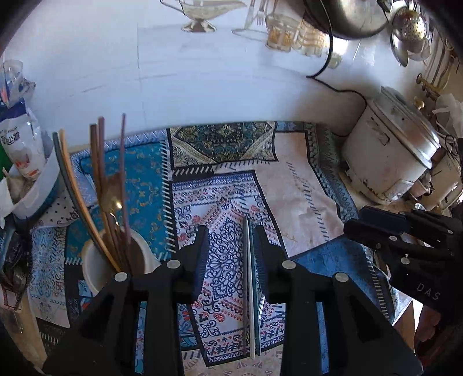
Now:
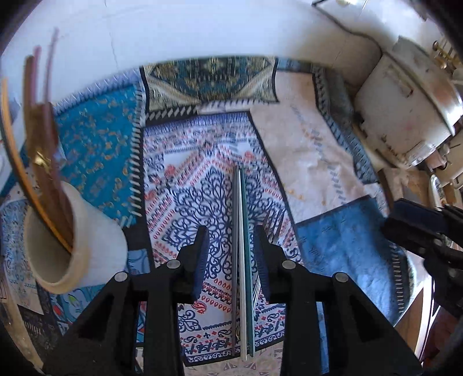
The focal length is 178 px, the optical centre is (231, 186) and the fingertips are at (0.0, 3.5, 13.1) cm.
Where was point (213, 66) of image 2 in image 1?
[226, 132]
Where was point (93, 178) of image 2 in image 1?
[131, 220]
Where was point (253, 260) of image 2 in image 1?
[258, 282]
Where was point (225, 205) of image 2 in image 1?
[238, 245]
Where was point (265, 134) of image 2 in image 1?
[266, 189]
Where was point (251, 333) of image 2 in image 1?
[258, 337]
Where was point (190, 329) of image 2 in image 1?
[212, 334]
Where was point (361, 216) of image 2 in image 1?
[342, 249]
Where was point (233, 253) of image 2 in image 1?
[244, 279]
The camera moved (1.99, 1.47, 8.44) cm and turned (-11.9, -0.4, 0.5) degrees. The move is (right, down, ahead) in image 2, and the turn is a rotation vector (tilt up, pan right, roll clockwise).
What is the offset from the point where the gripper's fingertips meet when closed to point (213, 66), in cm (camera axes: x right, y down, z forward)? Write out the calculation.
Same point in image 1: (226, 132)
Lens distortion: too large to triangulate
Depth ~ 25.2 cm
Right of the camera ~ -3.1 cm
Down from the camera ~ -20.3 cm
Offset = (right, down, depth) - fingertips = (-3.1, -20.3, 25.2) - (0.0, 3.5, 13.1) = (-3.1, -23.8, 12.1) cm
If I closed now, would that point be between the fingertips? no
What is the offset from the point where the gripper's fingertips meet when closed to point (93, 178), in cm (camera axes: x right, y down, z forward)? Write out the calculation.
Same point in image 1: (131, 220)
Lens distortion: too large to triangulate
Depth ~ 19.3 cm
Right of the camera ~ -19.3 cm
Down from the camera ~ -1.1 cm
Offset = (right, down, depth) - fingertips = (-19.3, -1.1, 19.3) - (0.0, 3.5, 13.1) = (-19.3, -4.6, 6.2) cm
If I closed now, would that point be between the fingertips? no
